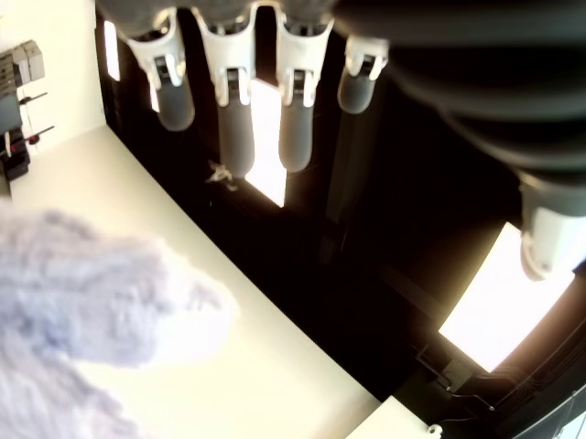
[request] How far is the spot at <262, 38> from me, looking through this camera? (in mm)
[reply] 3137mm.
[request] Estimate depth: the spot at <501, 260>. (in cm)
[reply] 198.4cm.
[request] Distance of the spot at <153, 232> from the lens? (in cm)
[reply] 389.7cm.
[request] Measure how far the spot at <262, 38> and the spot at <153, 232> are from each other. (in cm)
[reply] 227.2cm.
